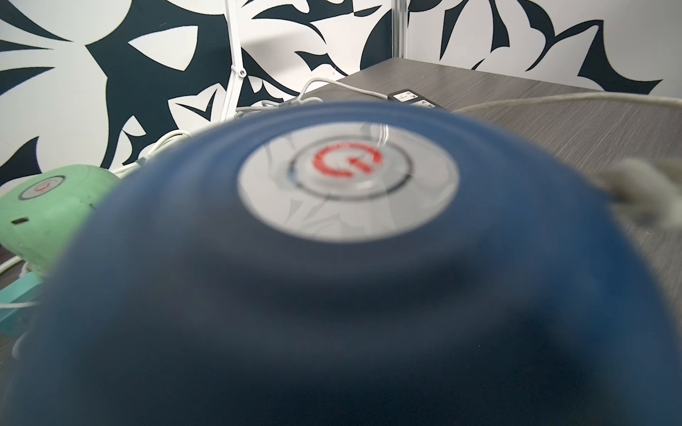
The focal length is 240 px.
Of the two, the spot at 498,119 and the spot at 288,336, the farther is the spot at 498,119.
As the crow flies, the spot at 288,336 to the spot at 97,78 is 59.3 cm.
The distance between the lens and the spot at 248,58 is 54.4 cm.
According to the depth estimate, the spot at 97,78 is 41.4 cm from the camera.
